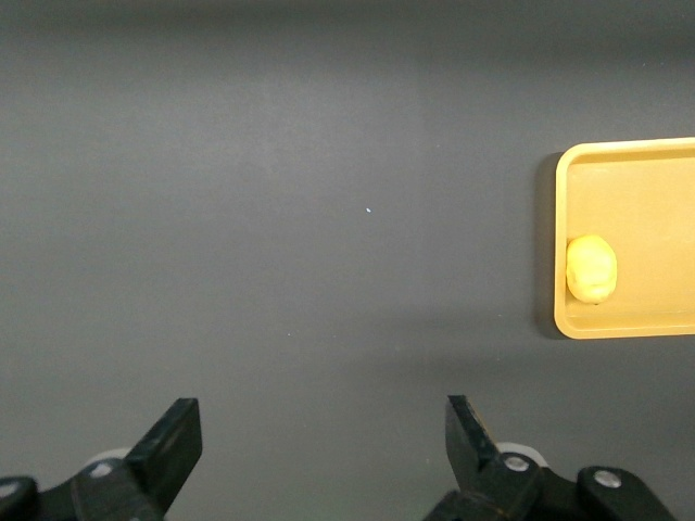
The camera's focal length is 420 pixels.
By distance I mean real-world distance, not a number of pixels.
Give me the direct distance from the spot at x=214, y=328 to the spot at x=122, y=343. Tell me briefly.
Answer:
Around 14.5 cm.
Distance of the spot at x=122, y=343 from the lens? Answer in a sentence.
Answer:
It's roughly 63.1 cm from the lens.
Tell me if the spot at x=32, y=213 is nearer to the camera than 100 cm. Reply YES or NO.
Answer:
YES
